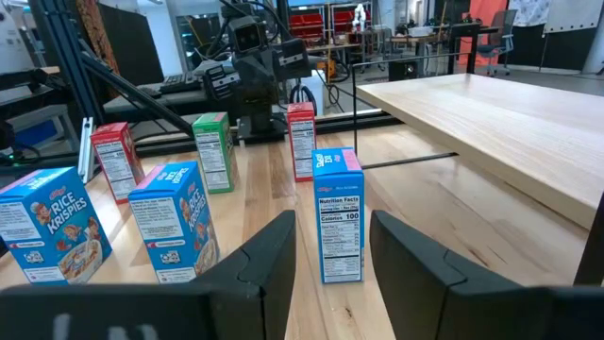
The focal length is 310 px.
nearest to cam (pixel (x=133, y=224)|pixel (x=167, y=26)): pixel (x=133, y=224)
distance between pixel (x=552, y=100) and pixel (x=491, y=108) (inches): 3.0
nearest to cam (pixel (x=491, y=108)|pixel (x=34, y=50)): pixel (x=491, y=108)
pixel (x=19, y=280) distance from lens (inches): 13.7
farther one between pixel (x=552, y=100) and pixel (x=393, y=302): pixel (x=552, y=100)
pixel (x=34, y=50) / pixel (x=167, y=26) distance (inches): 62.1
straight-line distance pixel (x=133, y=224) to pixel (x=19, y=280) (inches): 5.5
